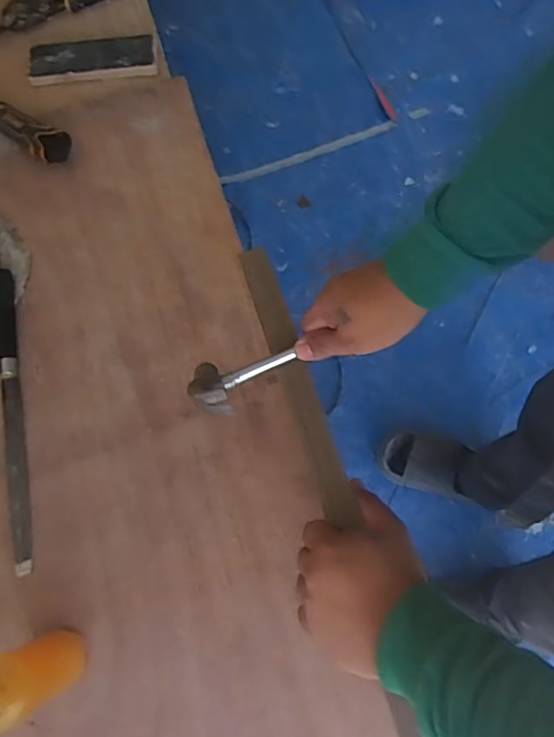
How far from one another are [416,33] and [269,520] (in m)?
1.500

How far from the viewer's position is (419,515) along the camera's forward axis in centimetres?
113.9

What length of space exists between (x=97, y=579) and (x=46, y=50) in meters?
0.695

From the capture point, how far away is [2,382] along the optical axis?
59.6 cm

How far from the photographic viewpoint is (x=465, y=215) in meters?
0.362

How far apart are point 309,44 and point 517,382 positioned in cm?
108.2

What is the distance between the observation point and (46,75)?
73.1 cm

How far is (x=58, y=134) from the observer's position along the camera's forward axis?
0.680 m

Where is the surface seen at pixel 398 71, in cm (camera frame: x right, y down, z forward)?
(33.6, -82.5, 146.7)

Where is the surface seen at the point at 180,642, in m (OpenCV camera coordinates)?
(-0.091, 0.256, 0.531)

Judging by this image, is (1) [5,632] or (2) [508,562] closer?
(1) [5,632]

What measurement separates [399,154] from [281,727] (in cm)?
128.0

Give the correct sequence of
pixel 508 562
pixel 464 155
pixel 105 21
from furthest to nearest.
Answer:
pixel 464 155, pixel 508 562, pixel 105 21

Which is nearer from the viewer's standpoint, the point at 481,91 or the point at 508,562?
the point at 508,562

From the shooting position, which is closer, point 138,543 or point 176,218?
point 138,543

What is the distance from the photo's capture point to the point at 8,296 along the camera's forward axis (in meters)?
0.626

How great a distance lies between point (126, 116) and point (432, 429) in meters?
0.845

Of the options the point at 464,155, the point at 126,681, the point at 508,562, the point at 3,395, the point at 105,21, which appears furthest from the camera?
the point at 464,155

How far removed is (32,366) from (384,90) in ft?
4.174

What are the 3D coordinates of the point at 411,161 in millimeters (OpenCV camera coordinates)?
(346, -534, 1381)

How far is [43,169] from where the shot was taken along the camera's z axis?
67.9 cm

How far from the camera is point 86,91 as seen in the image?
729 millimetres

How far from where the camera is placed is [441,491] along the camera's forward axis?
1145mm
